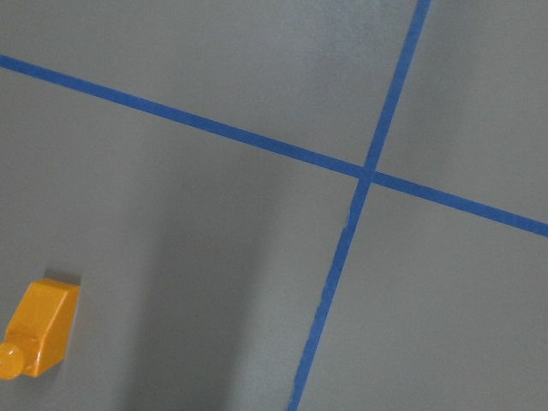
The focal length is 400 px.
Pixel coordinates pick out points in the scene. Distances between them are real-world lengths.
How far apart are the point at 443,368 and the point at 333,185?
0.571ft

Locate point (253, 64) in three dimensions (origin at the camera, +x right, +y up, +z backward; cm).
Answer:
(-1.8, 11.4, -32.4)

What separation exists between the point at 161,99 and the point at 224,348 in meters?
0.211

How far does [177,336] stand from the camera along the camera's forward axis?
1.074 feet

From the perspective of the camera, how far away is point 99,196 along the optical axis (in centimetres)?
32.8

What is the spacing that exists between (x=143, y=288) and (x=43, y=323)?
2.96 inches

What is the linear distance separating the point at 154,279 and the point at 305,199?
0.141 m

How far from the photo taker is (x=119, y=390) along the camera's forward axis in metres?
0.329

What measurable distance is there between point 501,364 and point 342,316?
13.5cm

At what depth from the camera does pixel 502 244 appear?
0.320 m

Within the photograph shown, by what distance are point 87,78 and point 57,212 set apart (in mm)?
114

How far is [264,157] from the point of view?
0.324m

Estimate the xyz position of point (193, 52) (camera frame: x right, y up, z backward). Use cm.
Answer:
(-6.7, 12.4, -32.5)

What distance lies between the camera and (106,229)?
32.8 centimetres

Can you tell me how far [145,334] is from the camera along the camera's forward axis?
1.077 feet

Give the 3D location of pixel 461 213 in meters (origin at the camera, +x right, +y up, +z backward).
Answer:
(0.151, -0.008, -0.320)

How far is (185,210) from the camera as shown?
326 mm

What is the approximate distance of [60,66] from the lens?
328 millimetres
